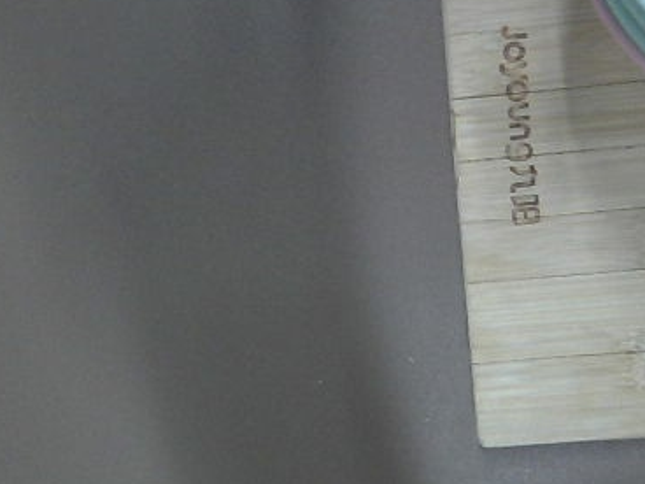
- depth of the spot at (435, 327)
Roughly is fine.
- Roughly 32 cm from the viewpoint.
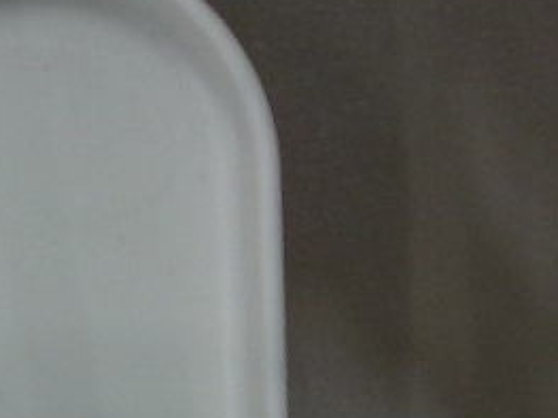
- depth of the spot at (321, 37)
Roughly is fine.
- Roughly 15 cm from the viewpoint.
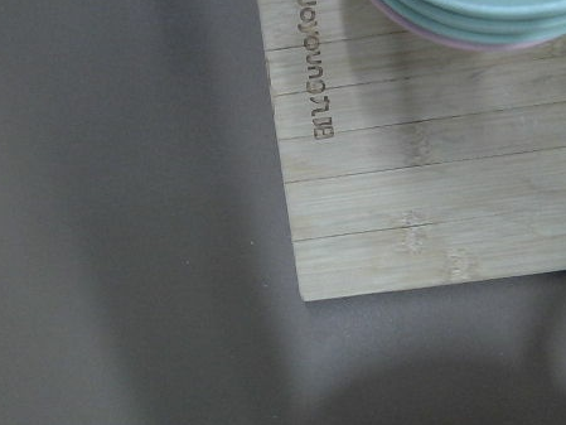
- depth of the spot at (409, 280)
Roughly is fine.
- Roughly 30 cm from the viewpoint.
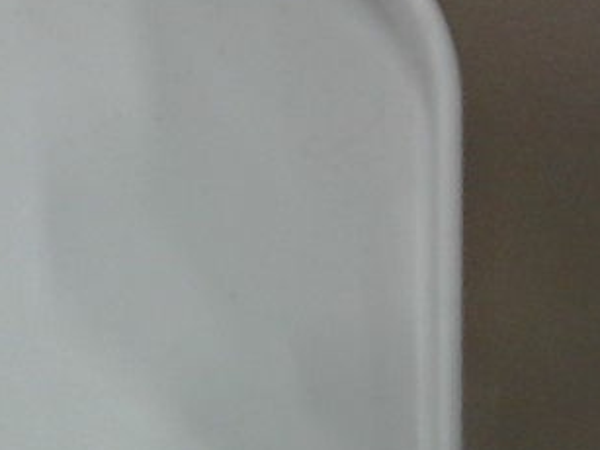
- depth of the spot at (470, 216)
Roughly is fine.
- Roughly 18 cm from the viewpoint.
